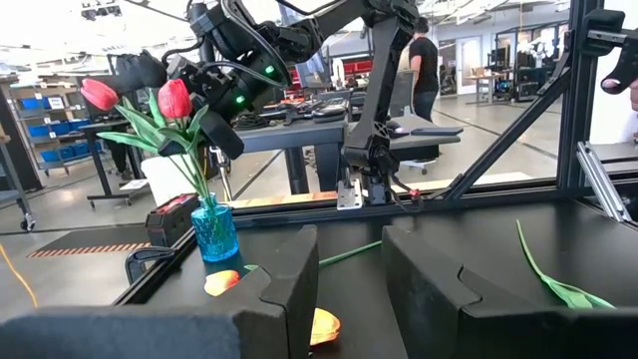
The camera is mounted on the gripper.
Input: To centre the blue vase in the frame, would a left or right pan of the camera help?
Output: Left
Input: Would the right arm have the shorter reach to the blue vase, if arms stood at the photo's left and right edges?
Output: No
